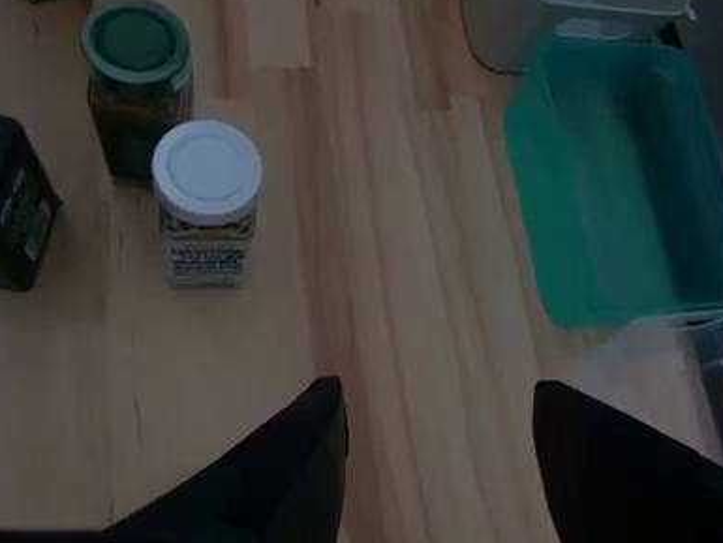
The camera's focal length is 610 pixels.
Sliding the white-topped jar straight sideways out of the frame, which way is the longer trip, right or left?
right

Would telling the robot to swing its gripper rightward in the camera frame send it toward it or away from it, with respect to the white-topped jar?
away from it

